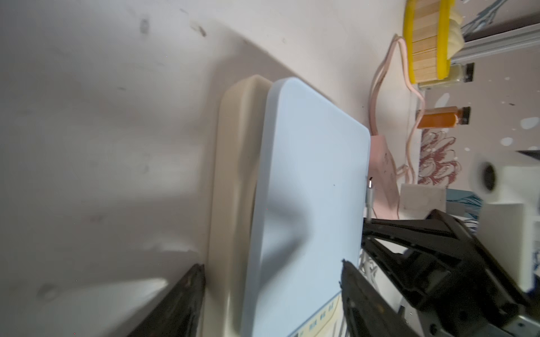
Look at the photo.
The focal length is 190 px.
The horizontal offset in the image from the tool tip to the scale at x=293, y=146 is 1.2 cm to the right.
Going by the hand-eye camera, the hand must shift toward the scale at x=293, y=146 up.
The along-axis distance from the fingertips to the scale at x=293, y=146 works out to 2.4 cm.
